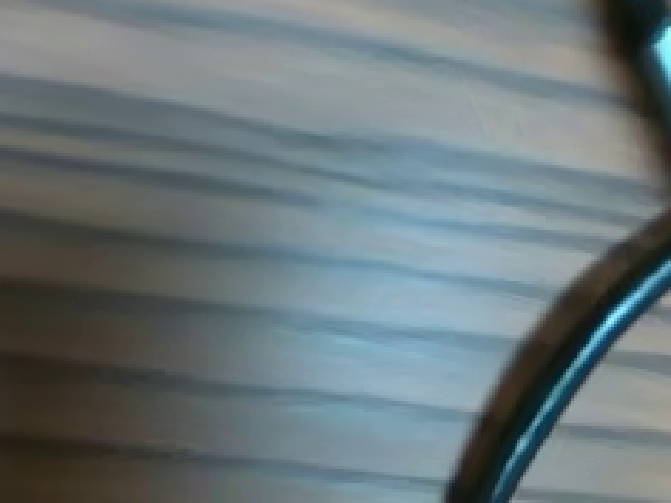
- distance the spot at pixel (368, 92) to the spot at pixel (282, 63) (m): 0.010
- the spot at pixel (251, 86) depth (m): 0.105
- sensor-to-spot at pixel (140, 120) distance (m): 0.102
